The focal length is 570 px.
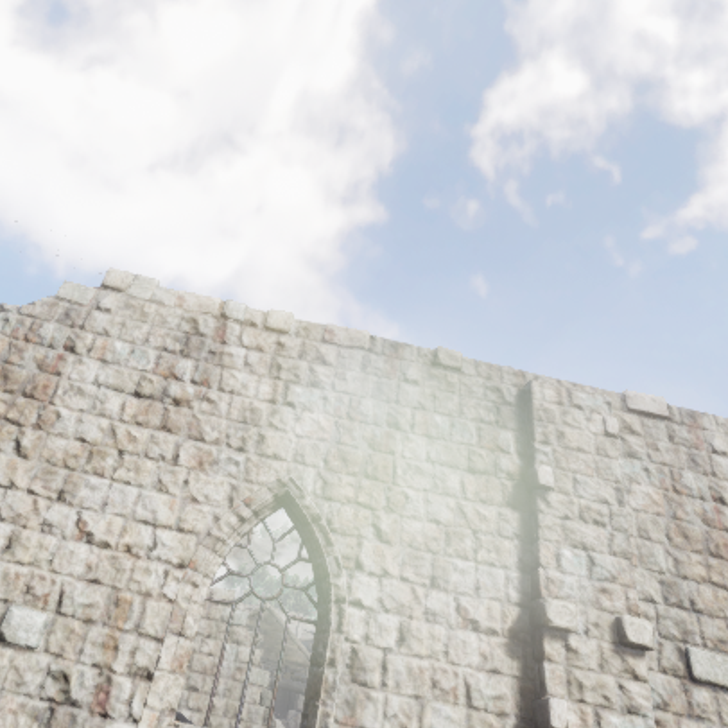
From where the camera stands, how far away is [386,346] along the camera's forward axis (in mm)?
9418

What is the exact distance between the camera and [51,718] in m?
6.17

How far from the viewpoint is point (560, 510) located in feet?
27.2

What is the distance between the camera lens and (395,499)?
26.8 ft

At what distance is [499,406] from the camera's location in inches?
366

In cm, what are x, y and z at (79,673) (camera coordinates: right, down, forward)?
(-325, 353, 642)

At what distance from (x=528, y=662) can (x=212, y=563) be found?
413 cm

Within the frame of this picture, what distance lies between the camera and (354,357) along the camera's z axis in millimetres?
9190

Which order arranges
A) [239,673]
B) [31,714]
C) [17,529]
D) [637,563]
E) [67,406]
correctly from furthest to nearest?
[239,673] > [637,563] > [67,406] > [17,529] > [31,714]

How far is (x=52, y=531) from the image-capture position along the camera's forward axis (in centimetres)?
705

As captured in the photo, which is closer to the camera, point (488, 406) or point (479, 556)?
point (479, 556)

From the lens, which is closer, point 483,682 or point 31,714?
point 31,714

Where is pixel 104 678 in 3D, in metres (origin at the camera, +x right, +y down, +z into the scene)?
(-2.97, 3.59, 6.46)

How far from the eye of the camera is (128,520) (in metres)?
7.33

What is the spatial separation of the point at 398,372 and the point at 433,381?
1.83 ft

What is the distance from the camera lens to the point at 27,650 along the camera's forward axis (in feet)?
21.0

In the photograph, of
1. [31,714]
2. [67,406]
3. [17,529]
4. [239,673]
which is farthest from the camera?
[239,673]

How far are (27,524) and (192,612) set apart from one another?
93.2 inches

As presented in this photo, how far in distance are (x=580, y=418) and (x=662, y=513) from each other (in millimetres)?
1713

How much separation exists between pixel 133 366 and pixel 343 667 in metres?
4.98

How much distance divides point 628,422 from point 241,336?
636 cm

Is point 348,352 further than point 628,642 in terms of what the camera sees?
Yes

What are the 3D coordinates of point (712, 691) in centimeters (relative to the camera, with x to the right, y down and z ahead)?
(428, 406, 775)
